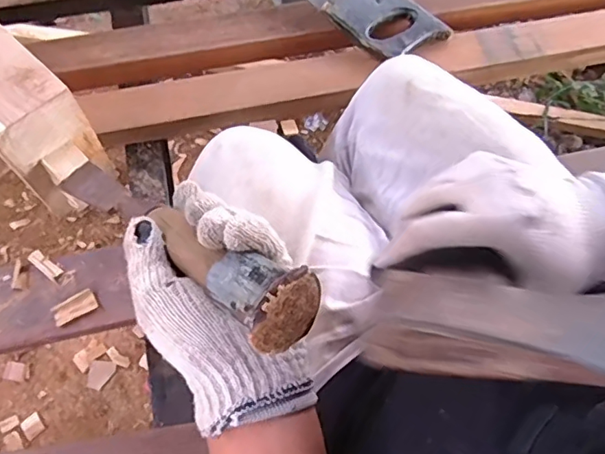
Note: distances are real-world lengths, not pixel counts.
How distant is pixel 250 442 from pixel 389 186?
307mm

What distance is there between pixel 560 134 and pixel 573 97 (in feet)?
0.58

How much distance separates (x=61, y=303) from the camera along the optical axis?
555mm

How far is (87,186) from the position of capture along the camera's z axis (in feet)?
1.54

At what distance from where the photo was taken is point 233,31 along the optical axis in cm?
77.2

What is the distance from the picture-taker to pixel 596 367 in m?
0.18

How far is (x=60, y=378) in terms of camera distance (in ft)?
4.67

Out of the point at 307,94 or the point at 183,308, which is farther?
the point at 307,94

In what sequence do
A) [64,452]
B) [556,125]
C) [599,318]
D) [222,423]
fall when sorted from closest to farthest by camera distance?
[599,318] < [222,423] < [64,452] < [556,125]

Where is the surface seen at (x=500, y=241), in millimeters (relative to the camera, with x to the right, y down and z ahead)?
(93, 7, 245)

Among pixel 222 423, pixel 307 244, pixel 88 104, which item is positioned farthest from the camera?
pixel 88 104

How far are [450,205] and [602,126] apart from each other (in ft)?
6.11

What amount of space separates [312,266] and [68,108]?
276 millimetres

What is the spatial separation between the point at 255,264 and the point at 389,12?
1.951 feet

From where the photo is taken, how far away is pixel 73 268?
22.48 inches

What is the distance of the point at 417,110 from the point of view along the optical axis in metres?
0.53

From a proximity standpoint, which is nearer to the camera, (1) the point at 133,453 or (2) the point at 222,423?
(2) the point at 222,423

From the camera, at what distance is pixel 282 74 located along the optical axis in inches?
28.83

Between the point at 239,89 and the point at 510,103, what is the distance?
4.439ft

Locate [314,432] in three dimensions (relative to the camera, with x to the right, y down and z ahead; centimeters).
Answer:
(0.7, 12.2, 31.3)

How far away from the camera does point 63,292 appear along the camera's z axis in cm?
56.2

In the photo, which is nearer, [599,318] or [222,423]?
[599,318]

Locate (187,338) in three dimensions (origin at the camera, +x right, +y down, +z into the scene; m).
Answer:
(-0.064, 0.063, 0.297)
